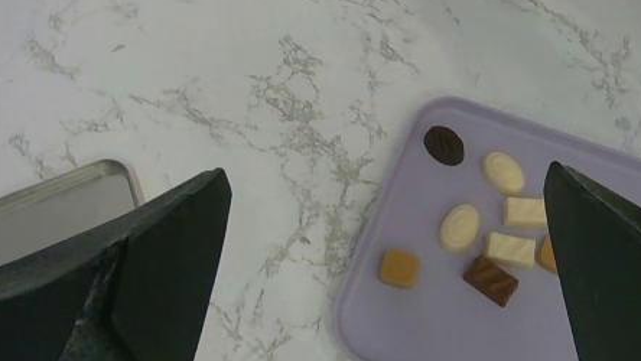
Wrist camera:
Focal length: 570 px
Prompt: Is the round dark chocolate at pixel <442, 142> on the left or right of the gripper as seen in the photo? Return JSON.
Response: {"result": "right"}

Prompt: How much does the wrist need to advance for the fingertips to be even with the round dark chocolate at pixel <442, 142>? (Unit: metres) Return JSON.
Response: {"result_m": 0.189}

